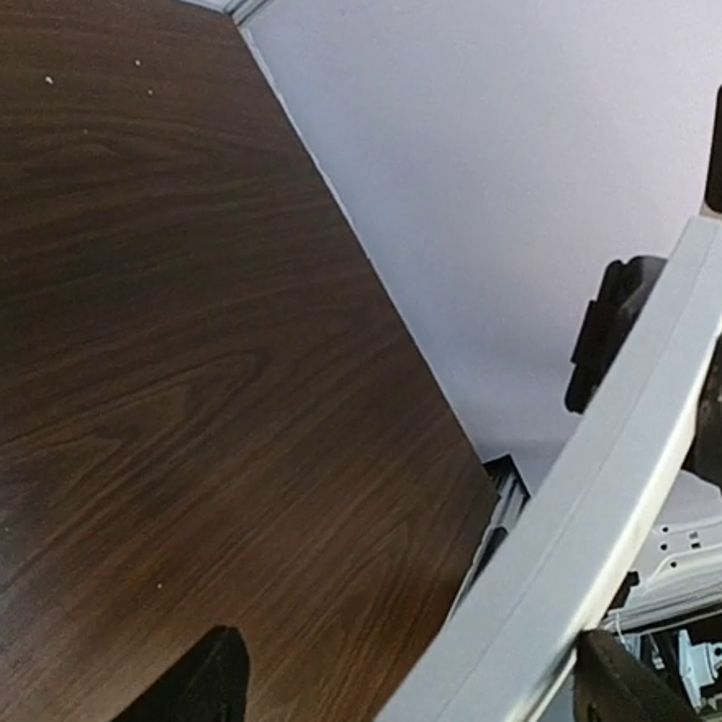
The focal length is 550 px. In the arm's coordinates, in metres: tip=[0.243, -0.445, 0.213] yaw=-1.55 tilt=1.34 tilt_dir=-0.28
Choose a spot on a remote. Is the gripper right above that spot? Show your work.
Remote: pixel (603, 488)
Where the gripper would land: (409, 659)
Error right in the picture: about 0.002 m
Error up in the picture: about 0.023 m
Picture right, in the arm's axes = (cos(yaw), sin(yaw)) = (cos(-1.55), sin(-1.55)) = (0.021, -1.000)
Picture up, in the arm's axes = (-sin(yaw), cos(yaw)) = (1.000, 0.021)
Move = error right * picture right + error up * picture up = 0.002 * (0.021, -1.000) + 0.023 * (1.000, 0.021) = (0.023, -0.002) m
Target = tip + move = (0.243, -0.445) + (0.023, -0.002) = (0.266, -0.447) m
Length of the move = sqrt(0.023^2 + (-0.002)^2) = 0.023 m
Lined up (within 0.02 m)? 0.023 >= 0.02, so no
